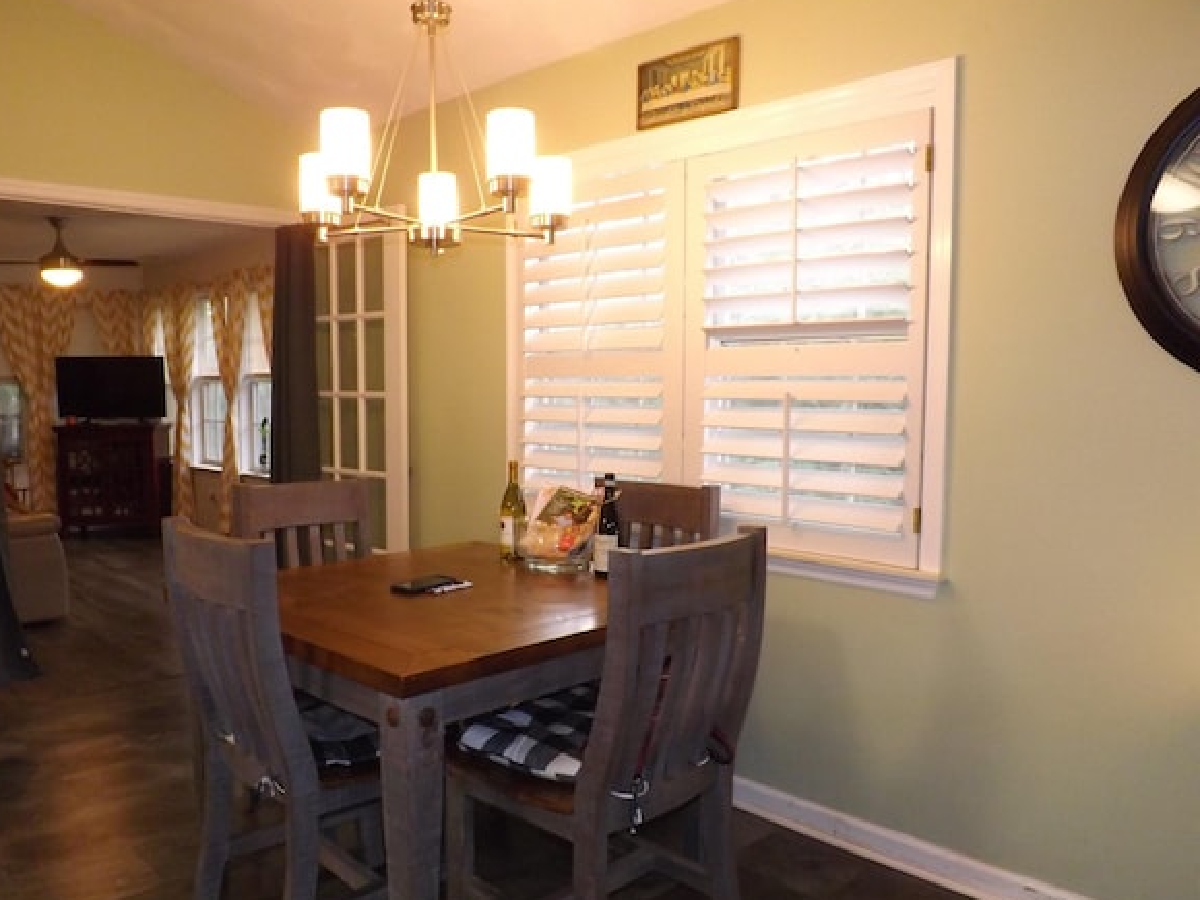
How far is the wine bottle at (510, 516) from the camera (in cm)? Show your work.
Endpoints: (513, 460), (513, 560)
Actual size ≈ 29.0 cm
Size in pixels = 560 - 460 = 100 px
Focal length ≈ 930 px
Depth = focal length · actual size / size in pixels = 930 · 29.0 / 100 = 269.7 cm
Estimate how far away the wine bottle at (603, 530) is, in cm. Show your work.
Endpoints: (608, 472), (603, 575)
Actual size ≈ 28.5 cm
Size in pixels = √((608 - 603)² + (575 - 472)²) = 103 px
Depth = focal length · actual size / size in pixels = 930 · 28.5 / 103 = 257.3 cm
